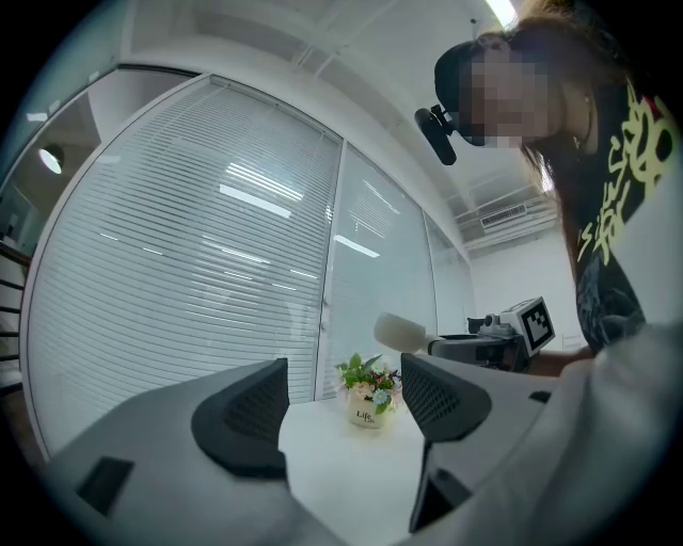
Relative to the spot at pixel 348,408, how far back does the spot at pixel 239,319 sit? Give it in cm.
Roughly 5.8 centimetres.
